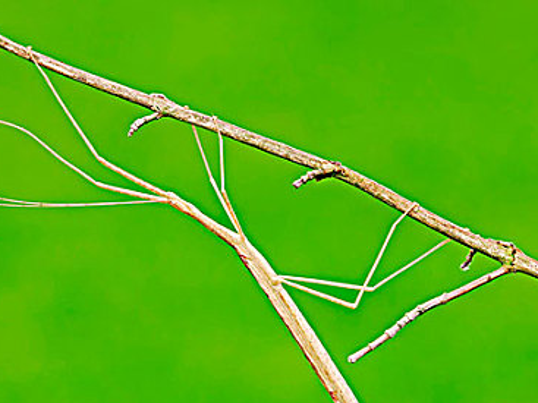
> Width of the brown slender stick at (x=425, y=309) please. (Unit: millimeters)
2 millimeters
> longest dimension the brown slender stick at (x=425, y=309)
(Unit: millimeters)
44 millimeters
